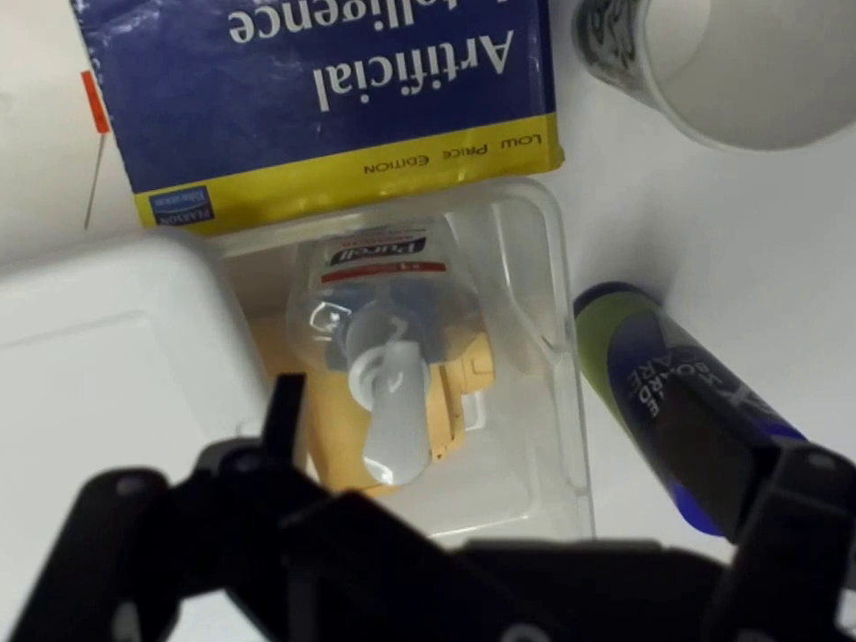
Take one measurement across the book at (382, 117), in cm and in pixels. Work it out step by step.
Actual size: about 18.5 cm
Edges: (107, 117), (555, 117)
Apparent size = 555 - 107 = 448 px
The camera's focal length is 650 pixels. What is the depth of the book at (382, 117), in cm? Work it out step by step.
Depth = focal length * actual size / apparent size = 650 * 18.5 / 448 = 26.8 cm
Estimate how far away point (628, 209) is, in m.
0.340
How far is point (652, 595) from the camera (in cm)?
8.7
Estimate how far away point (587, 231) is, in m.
0.343
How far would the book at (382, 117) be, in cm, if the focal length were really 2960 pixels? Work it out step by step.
Depth = focal length * actual size / apparent size = 2960 * 18.5 / 448 = 122.2 cm
